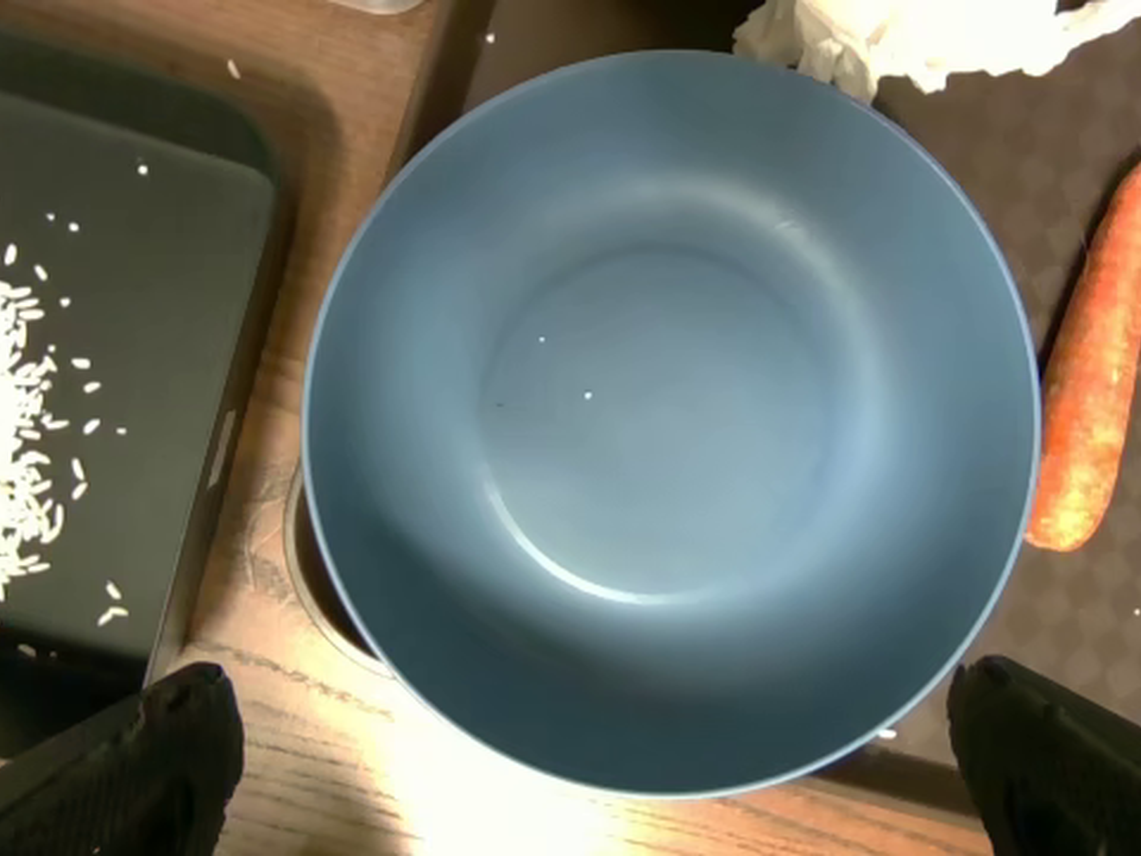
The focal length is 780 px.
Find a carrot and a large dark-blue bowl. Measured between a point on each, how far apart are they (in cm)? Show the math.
Carrot: pixel (1094, 360), depth ≈ 24.4 cm
Large dark-blue bowl: pixel (671, 391), depth ≈ 25.2 cm
Difference in the image plane ≈ 13.5 cm
Depth difference = 25.2 − 24.4 = 0.8 cm
Distance = √(difference in the image plane² + depth difference²) = √(13.5² + 0.8²) = 13.5 cm
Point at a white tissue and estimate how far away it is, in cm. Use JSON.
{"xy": [852, 43], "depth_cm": 23.4}
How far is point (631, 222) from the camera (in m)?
0.244
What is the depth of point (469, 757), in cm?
25.6
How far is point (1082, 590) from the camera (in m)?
0.272
